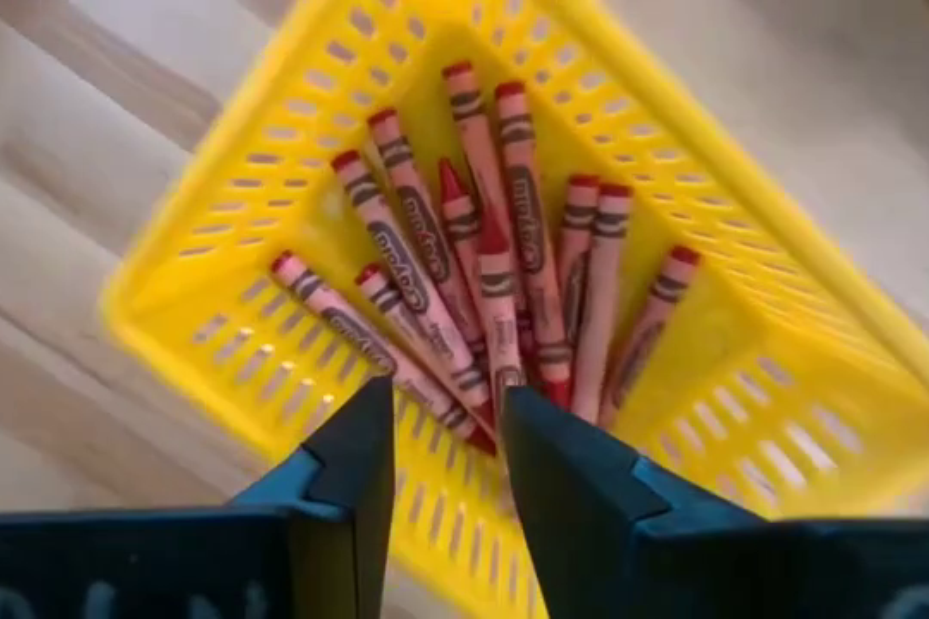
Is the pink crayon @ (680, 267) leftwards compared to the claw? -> nope
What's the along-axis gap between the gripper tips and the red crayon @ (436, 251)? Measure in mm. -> I'd say 54 millimeters.
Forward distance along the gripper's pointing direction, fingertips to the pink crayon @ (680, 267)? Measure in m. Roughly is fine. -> I'd say 0.05 meters.
